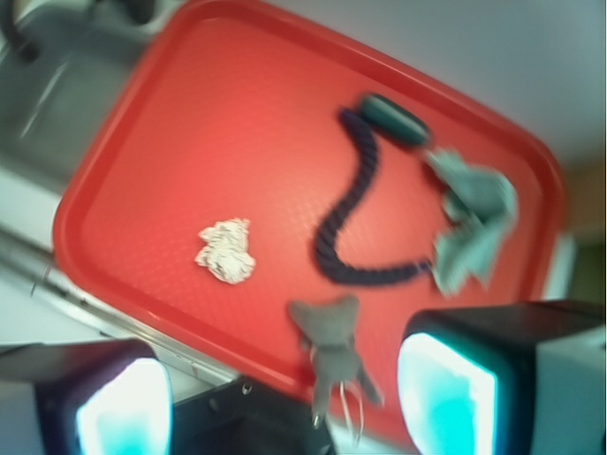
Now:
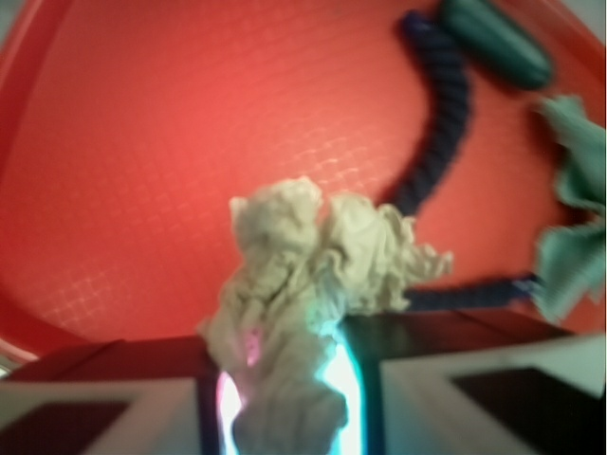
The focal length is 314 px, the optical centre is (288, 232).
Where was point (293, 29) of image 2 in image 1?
[277, 116]
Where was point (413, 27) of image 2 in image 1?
[342, 115]
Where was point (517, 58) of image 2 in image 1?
[406, 130]
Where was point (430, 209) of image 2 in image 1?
[357, 218]
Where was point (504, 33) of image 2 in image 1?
[397, 116]
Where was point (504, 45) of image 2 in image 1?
[397, 123]
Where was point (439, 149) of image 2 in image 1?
[360, 181]
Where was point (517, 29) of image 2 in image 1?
[405, 113]
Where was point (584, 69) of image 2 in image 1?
[462, 133]
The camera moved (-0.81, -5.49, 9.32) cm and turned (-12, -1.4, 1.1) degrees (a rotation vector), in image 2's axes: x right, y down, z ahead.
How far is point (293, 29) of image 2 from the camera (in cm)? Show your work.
Same point in image 1: (277, 116)
Lens distortion: too large to triangulate
Depth ≈ 14.4 cm
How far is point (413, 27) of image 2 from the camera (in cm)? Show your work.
Same point in image 1: (342, 115)
Lens distortion: too large to triangulate
Depth ≈ 14.2 cm
